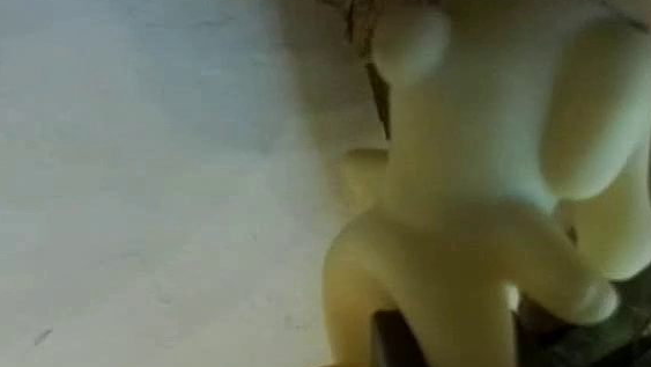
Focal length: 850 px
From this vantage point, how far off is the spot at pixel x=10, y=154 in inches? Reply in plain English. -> 11.5 in from the camera.
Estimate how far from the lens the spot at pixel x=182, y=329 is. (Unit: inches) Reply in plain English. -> About 13.5 in from the camera.
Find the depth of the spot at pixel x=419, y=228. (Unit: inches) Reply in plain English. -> 5.9 in.
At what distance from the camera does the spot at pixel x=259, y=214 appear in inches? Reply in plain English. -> Roughly 13.9 in.
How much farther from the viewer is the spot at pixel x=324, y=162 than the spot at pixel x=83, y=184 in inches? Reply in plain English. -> The spot at pixel x=324, y=162 sits 2.3 in further back.
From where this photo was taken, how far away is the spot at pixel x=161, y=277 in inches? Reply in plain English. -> The camera is 13.1 in from the spot at pixel x=161, y=277.
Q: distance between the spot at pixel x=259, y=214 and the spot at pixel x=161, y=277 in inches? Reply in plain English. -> The distance is about 1.9 in.
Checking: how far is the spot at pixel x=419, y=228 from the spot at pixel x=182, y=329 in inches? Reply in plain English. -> Looks like 8.5 in.
